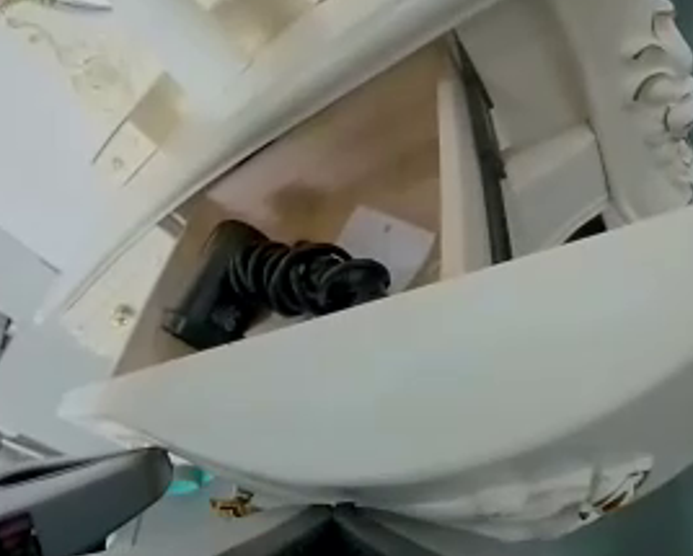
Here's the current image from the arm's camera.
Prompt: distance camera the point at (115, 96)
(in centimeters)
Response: approx. 68.1 cm

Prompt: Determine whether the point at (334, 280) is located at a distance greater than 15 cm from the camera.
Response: yes

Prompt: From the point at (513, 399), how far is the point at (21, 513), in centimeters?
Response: approx. 16.7 cm

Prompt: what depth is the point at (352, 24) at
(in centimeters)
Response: approx. 20.6 cm

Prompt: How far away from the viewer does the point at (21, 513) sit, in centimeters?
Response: approx. 10.1 cm

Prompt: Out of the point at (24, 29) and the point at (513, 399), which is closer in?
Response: the point at (513, 399)

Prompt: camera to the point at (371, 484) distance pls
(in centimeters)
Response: approx. 9.5 cm

